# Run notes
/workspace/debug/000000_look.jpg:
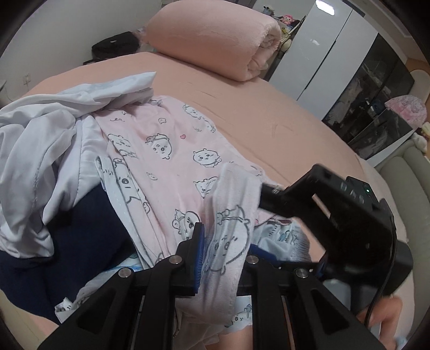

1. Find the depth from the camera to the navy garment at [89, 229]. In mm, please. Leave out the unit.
84
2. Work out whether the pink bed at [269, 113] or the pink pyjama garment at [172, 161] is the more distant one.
pink bed
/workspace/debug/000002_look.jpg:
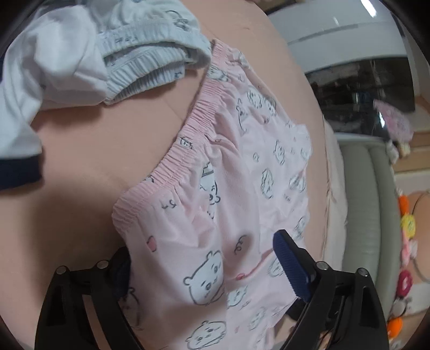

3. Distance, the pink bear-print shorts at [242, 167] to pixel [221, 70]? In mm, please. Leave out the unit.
118
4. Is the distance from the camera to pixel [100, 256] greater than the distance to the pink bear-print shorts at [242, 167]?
no
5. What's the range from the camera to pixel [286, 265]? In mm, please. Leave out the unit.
84
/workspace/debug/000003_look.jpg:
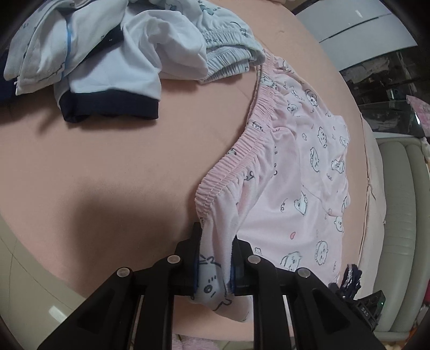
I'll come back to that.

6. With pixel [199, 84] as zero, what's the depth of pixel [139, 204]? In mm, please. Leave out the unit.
-34
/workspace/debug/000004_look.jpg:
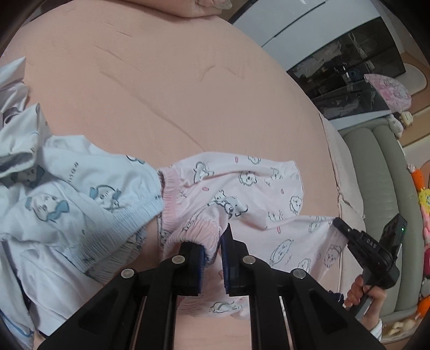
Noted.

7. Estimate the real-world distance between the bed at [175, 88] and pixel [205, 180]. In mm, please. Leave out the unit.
178
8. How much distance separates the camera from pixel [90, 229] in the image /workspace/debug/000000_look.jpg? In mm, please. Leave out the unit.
84
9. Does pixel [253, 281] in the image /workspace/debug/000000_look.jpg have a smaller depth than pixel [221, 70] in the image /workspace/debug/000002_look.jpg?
yes
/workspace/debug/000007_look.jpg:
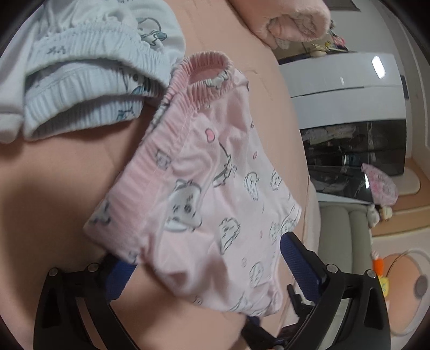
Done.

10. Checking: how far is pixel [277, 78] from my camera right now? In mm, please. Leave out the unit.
711
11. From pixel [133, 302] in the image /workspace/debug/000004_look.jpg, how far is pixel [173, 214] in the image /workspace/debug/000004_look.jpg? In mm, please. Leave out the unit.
128
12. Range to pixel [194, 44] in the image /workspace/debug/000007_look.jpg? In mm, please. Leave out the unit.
200
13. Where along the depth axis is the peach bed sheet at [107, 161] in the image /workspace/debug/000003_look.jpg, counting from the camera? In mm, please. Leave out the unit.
91
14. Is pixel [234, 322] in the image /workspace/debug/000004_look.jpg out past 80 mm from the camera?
yes
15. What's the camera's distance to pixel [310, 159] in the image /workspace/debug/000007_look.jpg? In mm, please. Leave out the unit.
1866
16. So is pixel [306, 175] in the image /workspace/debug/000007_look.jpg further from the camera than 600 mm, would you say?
yes
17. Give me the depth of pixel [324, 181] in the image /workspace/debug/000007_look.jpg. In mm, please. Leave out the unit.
1904
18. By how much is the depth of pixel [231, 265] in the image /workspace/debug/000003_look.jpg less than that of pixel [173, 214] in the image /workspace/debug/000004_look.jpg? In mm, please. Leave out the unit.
103
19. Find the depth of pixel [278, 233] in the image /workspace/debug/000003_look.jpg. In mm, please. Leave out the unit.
151
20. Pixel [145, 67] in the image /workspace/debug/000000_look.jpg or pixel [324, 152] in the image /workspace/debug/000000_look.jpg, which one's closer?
pixel [145, 67] in the image /workspace/debug/000000_look.jpg
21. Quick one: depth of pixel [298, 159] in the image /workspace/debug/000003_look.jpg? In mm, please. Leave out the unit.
159
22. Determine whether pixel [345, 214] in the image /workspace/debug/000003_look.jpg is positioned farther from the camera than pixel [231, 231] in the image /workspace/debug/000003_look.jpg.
yes
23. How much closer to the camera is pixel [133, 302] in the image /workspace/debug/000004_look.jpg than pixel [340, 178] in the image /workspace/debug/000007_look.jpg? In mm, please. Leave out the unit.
1694
